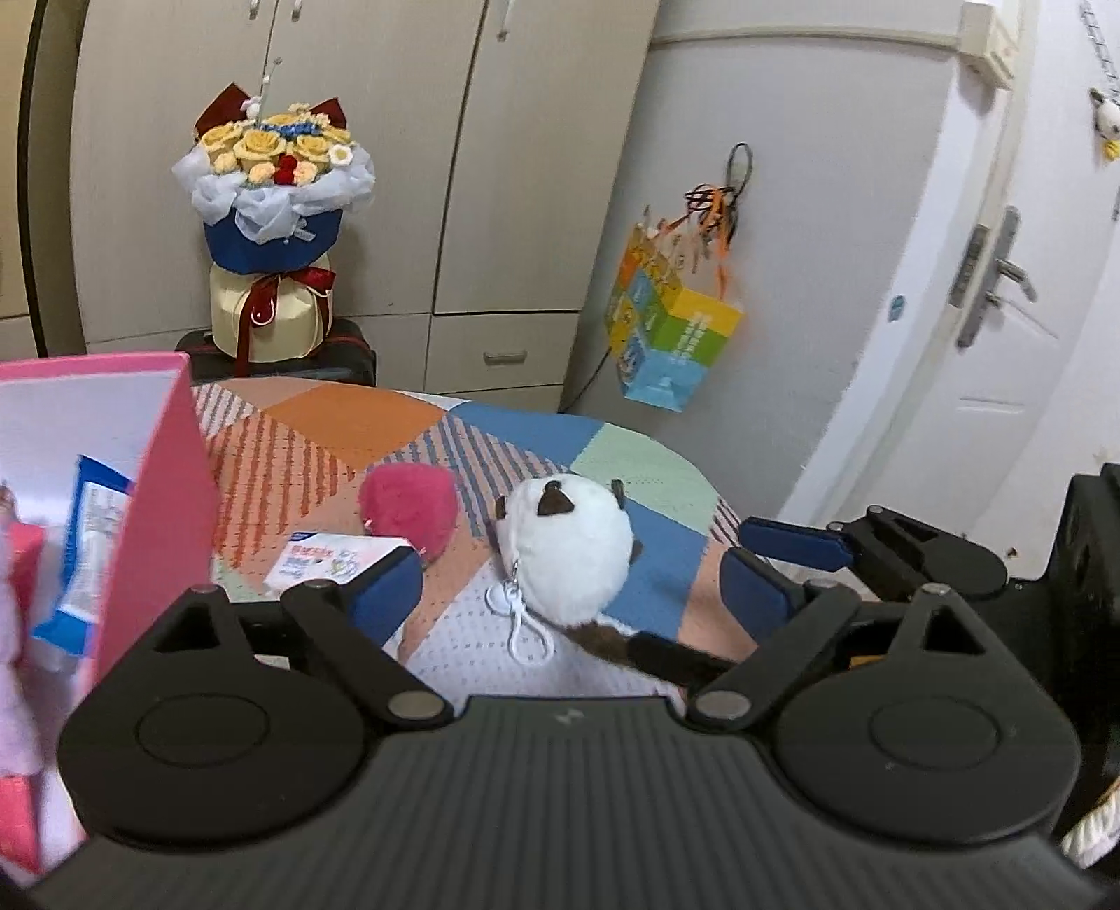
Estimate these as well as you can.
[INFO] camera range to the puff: 28.0 centimetres
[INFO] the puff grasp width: 6.1 centimetres
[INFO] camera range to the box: 18.9 centimetres
